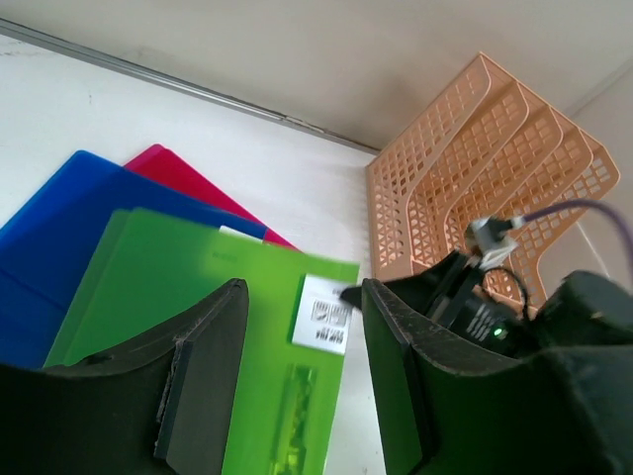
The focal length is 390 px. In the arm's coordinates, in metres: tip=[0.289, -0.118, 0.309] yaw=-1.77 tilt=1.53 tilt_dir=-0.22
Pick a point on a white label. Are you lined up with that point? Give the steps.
White label: pixel (323, 317)
Spot straight below the gripper: (152, 425)
Error right in the picture: about 0.107 m
Error up in the picture: about 0.080 m
Picture right, in the arm's axes = (cos(yaw), sin(yaw)) = (cos(-1.77), sin(-1.77)) = (-0.198, -0.980)
Picture up, in the arm's axes = (-sin(yaw), cos(yaw)) = (0.980, -0.198)
Move = error right * picture right + error up * picture up = 0.107 * (-0.198, -0.980) + 0.080 * (0.980, -0.198) = (0.057, -0.121) m
New position = tip + move = (0.289, -0.118) + (0.057, -0.121) = (0.346, -0.239) m
Distance to move = sqrt(0.057^2 + (-0.121)^2) = 0.134 m
Lined up (within 0.02 m)? 0.134 >= 0.02, so no
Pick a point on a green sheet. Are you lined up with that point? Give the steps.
Green sheet: pixel (156, 262)
Spot straight below the gripper: (152, 425)
Error right in the picture: about -0.041 m
Error up in the picture: about 0.113 m
Picture right, in the arm's axes = (cos(yaw), sin(yaw)) = (cos(-1.77), sin(-1.77)) = (-0.198, -0.980)
Picture up, in the arm's axes = (-sin(yaw), cos(yaw)) = (0.980, -0.198)
Move = error right * picture right + error up * picture up = -0.041 * (-0.198, -0.980) + 0.113 * (0.980, -0.198) = (0.119, 0.018) m
New position = tip + move = (0.289, -0.118) + (0.119, 0.018) = (0.408, -0.100) m
Distance to move = sqrt(0.119^2 + 0.018^2) = 0.120 m
Lined up (within 0.02 m)? 0.120 >= 0.02, so no
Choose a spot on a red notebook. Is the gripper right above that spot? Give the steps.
Red notebook: pixel (156, 163)
Spot straight below the gripper: (152, 425)
Error right in the picture: about -0.070 m
Error up in the picture: about 0.285 m
Picture right, in the arm's axes = (cos(yaw), sin(yaw)) = (cos(-1.77), sin(-1.77)) = (-0.198, -0.980)
Picture up, in the arm's axes = (-sin(yaw), cos(yaw)) = (0.980, -0.198)
Move = error right * picture right + error up * picture up = -0.070 * (-0.198, -0.980) + 0.285 * (0.980, -0.198) = (0.293, 0.012) m
New position = tip + move = (0.289, -0.118) + (0.293, 0.012) = (0.582, -0.106) m
Distance to move = sqrt(0.293^2 + 0.012^2) = 0.293 m
Lined up (within 0.02 m)? 0.293 >= 0.02, so no
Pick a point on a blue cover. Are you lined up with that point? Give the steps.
Blue cover: pixel (49, 241)
Spot straight below the gripper: (152, 425)
Error right in the picture: about -0.135 m
Error up in the picture: about 0.145 m
Picture right, in the arm's axes = (cos(yaw), sin(yaw)) = (cos(-1.77), sin(-1.77)) = (-0.198, -0.980)
Picture up, in the arm's axes = (-sin(yaw), cos(yaw)) = (0.980, -0.198)
Move = error right * picture right + error up * picture up = -0.135 * (-0.198, -0.980) + 0.145 * (0.980, -0.198) = (0.169, 0.104) m
New position = tip + move = (0.289, -0.118) + (0.169, 0.104) = (0.458, -0.014) m
Distance to move = sqrt(0.169^2 + 0.104^2) = 0.198 m
Lined up (within 0.02 m)? 0.198 >= 0.02, so no
